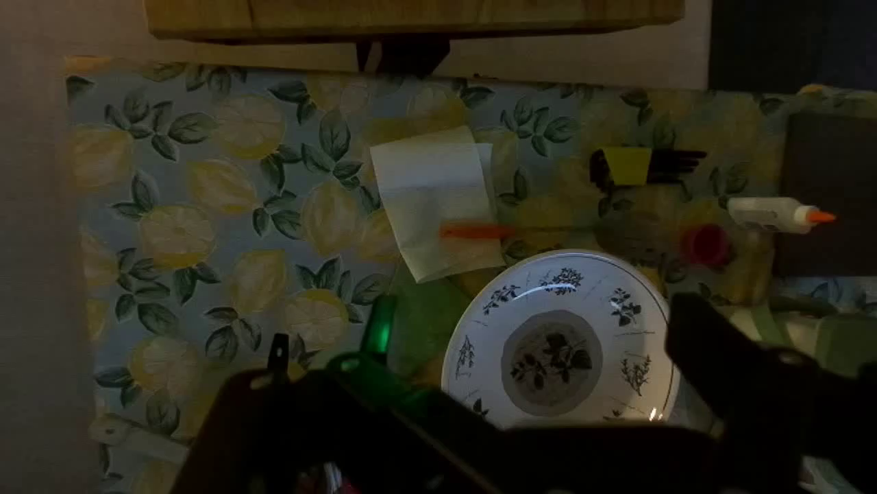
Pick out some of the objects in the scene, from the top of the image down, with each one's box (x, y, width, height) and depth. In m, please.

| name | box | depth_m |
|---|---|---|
| white paper sheet | [371, 126, 133, 157] | 0.626 |
| black yellow brush | [589, 148, 118, 45] | 0.672 |
| white glue bottle | [727, 197, 109, 37] | 0.658 |
| orange screwdriver | [440, 222, 153, 17] | 0.642 |
| red cup | [680, 224, 50, 43] | 0.714 |
| white floral plate | [442, 250, 237, 177] | 0.691 |

